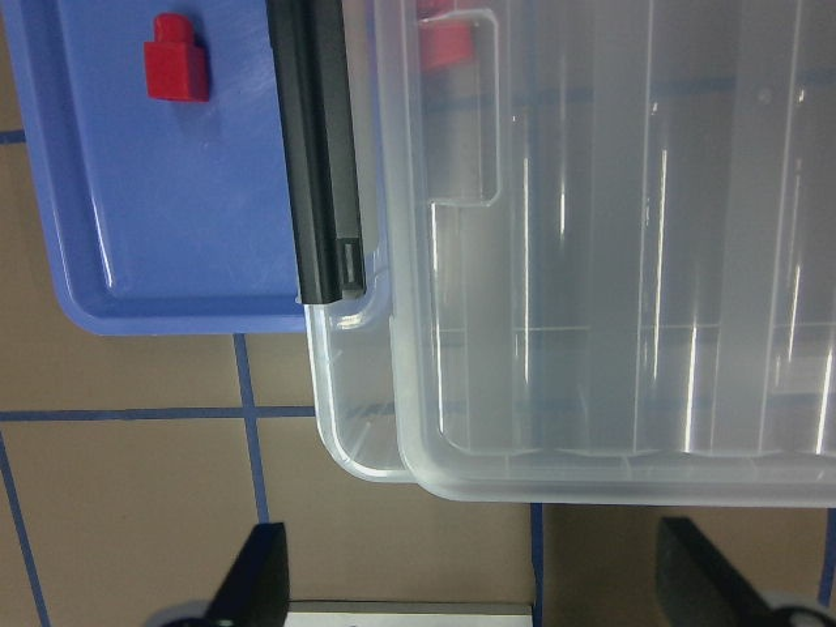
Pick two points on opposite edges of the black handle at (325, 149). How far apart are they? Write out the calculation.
Actual size ≈ 3.0 cm
Edge pixels: (285, 153), (352, 147)
Apparent size = √((352 − 285)² + (153 − 147)²) = 67 px
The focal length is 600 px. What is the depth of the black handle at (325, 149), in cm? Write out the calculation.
Depth = focal length × actual size ÷ apparent size = 600 × 3.0 ÷ 67 = 26.9 cm
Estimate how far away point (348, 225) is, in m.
0.274
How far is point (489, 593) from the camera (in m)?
0.508
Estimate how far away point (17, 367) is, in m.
0.507
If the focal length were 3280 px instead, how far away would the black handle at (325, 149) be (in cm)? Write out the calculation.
Depth = focal length × actual size ÷ apparent size = 3280 × 3.0 ÷ 67 = 146.9 cm
